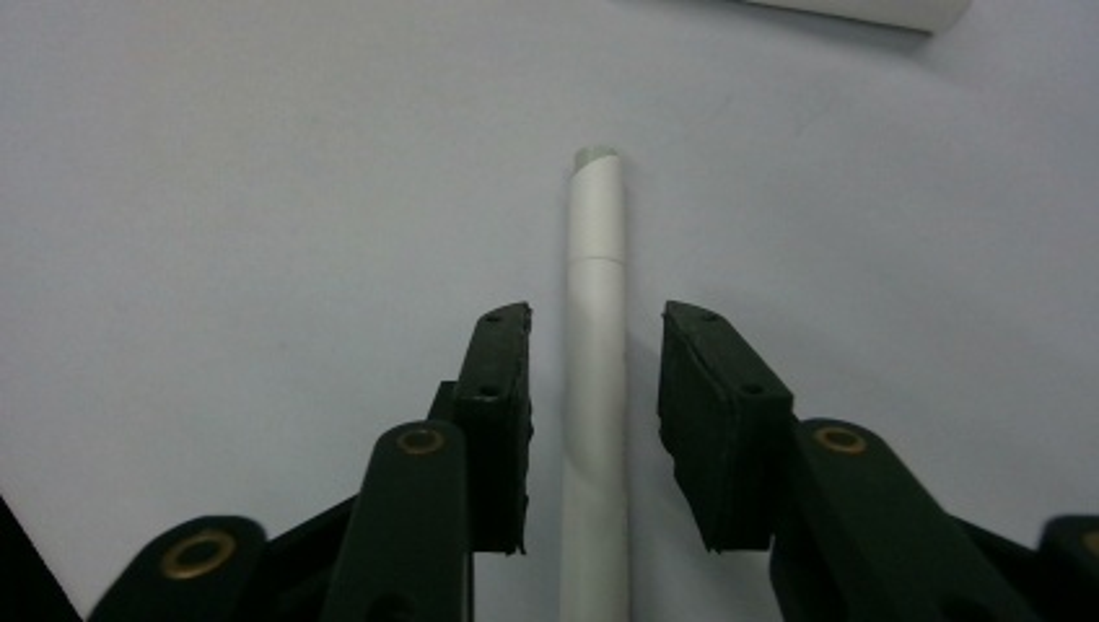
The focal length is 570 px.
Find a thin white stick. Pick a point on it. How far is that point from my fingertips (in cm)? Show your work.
Where the fingertips would meet: at (593, 343), depth ≈ 11.2 cm
Thin white stick: at (594, 260), depth ≈ 12.1 cm
Forward = object depth − fingertip depth = 12.1 − 11.2 = 0.9 cm
Right of the fingertips ≈ 0.1 cm
Down from the fingertips ≈ -1.7 cm
Straight-line distance = √(forward² + right² + down²) = √(0.9² + 0.1² + (-1.7)²) = 1.9 cm
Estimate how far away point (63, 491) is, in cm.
12.7
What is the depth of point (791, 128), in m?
0.136
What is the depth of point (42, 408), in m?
0.133
